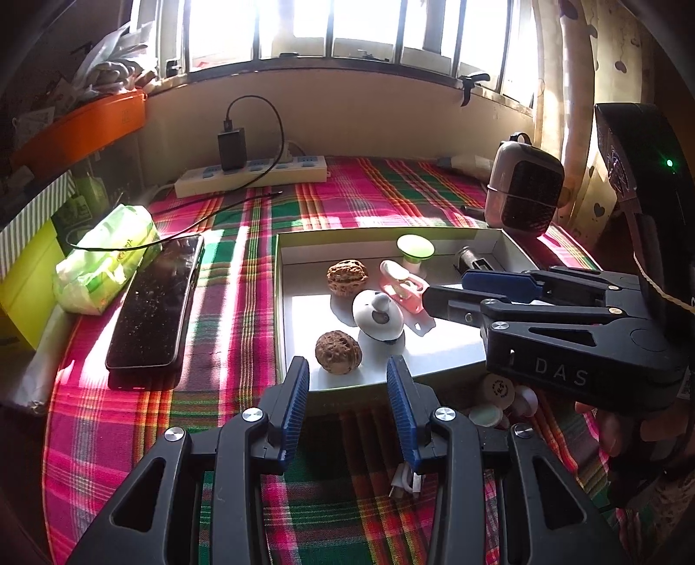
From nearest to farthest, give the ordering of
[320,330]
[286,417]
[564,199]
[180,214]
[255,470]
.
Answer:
[255,470], [286,417], [320,330], [180,214], [564,199]

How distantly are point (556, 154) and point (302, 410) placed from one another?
664 mm

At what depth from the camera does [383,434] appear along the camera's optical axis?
5.70 inches

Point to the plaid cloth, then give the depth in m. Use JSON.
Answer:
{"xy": [243, 278], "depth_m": 0.232}

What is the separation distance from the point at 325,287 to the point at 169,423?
0.539 feet

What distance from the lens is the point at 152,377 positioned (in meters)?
0.153

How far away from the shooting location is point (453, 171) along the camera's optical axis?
49.8cm

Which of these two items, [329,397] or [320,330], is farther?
[320,330]

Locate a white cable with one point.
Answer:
(406, 480)

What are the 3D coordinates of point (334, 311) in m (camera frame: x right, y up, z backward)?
(-0.010, -0.012, -0.208)

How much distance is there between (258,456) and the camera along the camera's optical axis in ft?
0.210

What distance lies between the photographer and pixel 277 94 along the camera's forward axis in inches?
15.35

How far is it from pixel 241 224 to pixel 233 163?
15.8 centimetres

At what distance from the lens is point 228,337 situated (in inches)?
7.29

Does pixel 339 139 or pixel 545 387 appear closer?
pixel 545 387

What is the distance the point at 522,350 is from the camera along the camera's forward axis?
7.5cm

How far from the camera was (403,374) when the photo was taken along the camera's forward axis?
101 mm

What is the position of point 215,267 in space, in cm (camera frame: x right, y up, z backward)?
(-12.9, 2.7, -23.9)

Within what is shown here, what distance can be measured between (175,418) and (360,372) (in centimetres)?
13.1
